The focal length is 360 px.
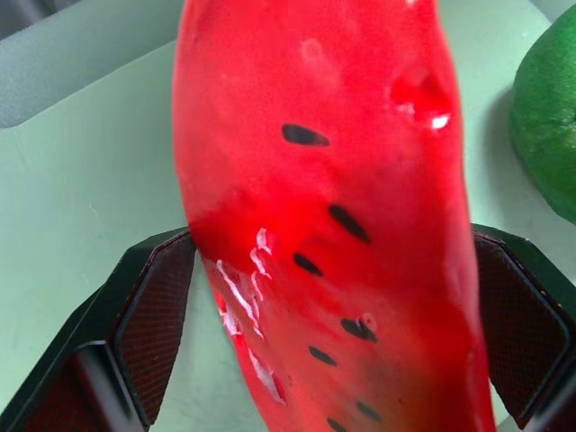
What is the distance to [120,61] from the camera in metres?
0.103

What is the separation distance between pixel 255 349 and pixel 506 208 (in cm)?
8.6

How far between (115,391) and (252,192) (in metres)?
0.045

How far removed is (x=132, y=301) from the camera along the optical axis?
0.063 metres

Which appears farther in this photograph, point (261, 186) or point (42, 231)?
point (42, 231)

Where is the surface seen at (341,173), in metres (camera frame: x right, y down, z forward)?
(0.011, -0.008, 0.069)

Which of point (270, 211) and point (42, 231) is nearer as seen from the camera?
point (270, 211)

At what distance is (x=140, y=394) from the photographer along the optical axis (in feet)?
0.212

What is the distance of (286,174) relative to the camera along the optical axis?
0.073 m

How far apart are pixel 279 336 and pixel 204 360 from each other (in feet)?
0.097

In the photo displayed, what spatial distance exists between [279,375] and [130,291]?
0.137ft

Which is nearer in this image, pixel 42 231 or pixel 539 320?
pixel 539 320

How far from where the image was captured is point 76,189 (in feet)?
0.344

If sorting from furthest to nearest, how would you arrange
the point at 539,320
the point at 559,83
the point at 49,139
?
1. the point at 49,139
2. the point at 559,83
3. the point at 539,320

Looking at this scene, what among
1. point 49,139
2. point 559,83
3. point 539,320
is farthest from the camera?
point 49,139

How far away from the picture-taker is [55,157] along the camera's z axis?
10.5 centimetres

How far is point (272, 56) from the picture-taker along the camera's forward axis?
6.7 cm

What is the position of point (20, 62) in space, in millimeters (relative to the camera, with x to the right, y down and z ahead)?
(-79, -46, 106)

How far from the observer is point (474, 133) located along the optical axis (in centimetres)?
10.7

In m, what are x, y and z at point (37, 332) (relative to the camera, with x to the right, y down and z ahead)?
(-0.072, 0.034, 0.103)

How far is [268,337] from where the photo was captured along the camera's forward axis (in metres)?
0.084
